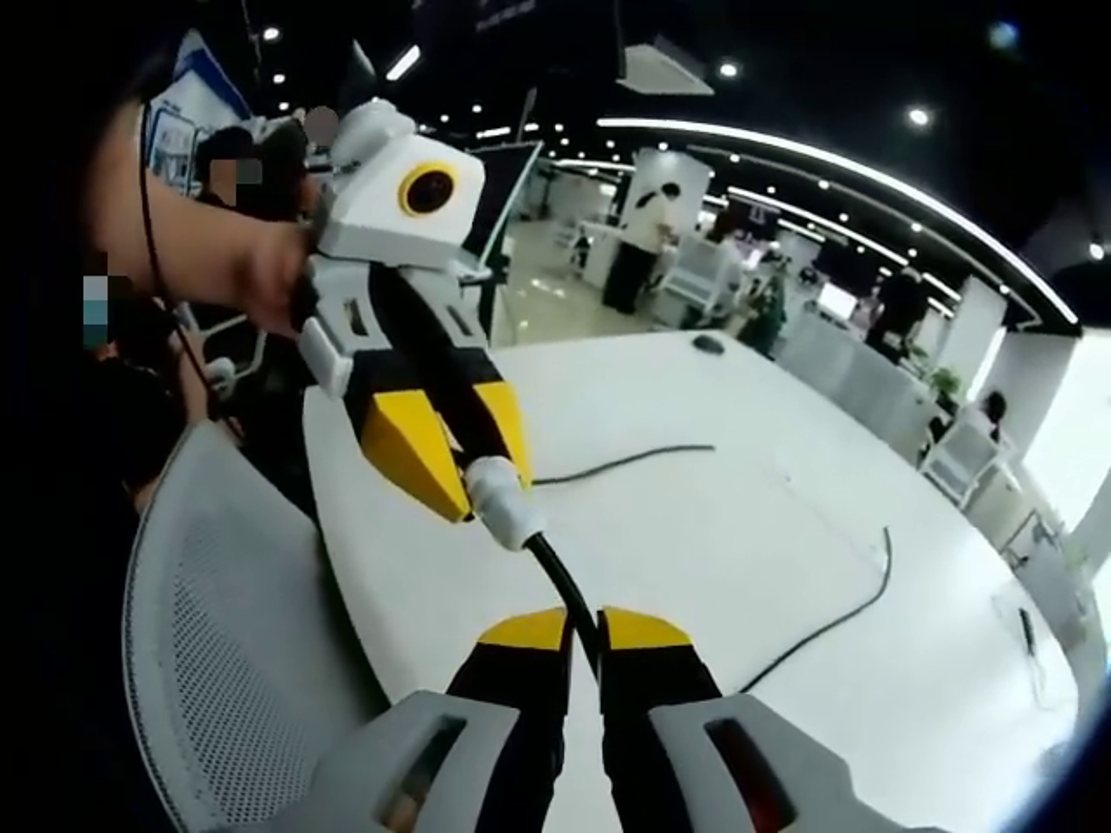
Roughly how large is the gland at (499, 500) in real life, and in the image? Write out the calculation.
Actual size ≈ 3.1 cm
Edge pixels: (476, 462), (525, 542)
Size in pixels = √((525 − 476)² + (542 − 462)²) = 94 px
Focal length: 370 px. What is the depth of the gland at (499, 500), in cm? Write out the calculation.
Depth = focal length × actual size / size in pixels = 370 × 3.1 / 94 = 12.2 cm
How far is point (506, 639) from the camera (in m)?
0.080
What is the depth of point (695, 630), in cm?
29.6
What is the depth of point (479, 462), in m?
0.121
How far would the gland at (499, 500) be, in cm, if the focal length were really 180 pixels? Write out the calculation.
Depth = focal length × actual size / size in pixels = 180 × 3.1 / 94 = 5.9 cm
